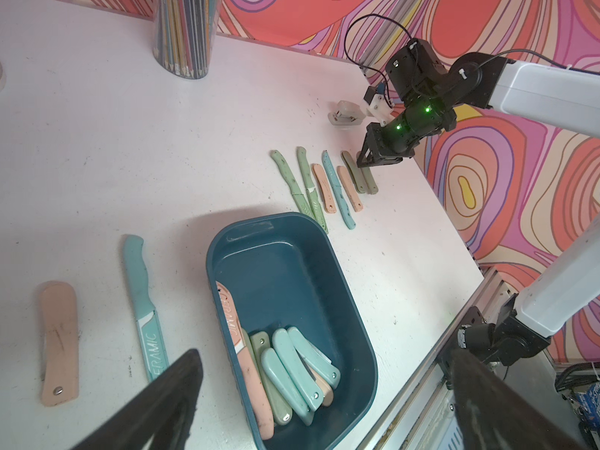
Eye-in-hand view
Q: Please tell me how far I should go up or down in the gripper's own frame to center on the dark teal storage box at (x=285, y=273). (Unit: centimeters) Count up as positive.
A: -13.7
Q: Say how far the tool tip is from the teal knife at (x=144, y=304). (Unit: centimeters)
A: 25.4
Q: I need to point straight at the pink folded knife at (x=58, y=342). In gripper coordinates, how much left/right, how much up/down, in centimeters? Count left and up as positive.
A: (23.5, -10.1)
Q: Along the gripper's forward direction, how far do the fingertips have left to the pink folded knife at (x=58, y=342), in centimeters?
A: 9.1
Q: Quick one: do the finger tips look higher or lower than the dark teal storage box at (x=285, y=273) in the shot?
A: lower
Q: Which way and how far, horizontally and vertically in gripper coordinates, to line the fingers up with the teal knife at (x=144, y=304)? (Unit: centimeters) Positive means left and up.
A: (18.8, -10.4)
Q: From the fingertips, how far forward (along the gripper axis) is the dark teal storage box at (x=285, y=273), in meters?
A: 0.229
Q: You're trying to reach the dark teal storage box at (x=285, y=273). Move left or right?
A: left
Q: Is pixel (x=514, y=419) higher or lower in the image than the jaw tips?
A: lower
